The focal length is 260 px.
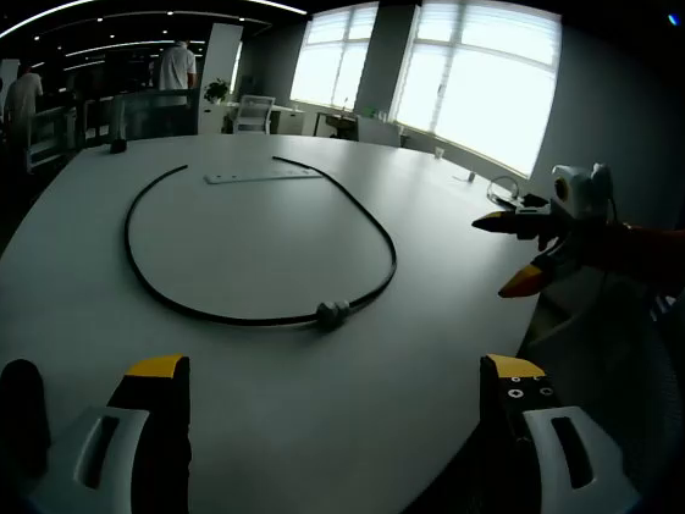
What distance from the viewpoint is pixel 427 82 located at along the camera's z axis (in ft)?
7.974

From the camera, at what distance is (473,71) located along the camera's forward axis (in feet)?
6.428

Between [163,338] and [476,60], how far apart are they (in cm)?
317.1

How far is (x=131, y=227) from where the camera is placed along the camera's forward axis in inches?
11.31

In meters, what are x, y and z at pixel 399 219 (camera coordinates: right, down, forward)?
(0.119, -0.078, 0.525)

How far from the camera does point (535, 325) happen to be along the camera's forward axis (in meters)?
1.610

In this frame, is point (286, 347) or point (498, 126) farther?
point (498, 126)

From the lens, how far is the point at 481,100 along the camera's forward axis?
2.004 meters

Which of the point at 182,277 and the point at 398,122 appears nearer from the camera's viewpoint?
the point at 182,277

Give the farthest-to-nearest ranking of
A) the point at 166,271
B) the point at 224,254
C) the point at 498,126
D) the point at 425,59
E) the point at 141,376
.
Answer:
the point at 425,59
the point at 498,126
the point at 224,254
the point at 166,271
the point at 141,376

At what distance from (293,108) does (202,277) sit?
5.164m

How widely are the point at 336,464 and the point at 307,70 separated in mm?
5600

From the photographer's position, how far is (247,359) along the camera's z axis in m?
0.195

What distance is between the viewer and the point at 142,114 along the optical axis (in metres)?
0.736

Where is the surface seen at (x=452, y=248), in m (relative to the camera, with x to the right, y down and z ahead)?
(0.212, -0.015, 0.469)

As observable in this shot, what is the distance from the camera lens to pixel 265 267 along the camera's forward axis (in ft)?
0.985

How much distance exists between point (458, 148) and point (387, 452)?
2.759 metres

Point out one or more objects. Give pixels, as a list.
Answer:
- cable (127, 236)
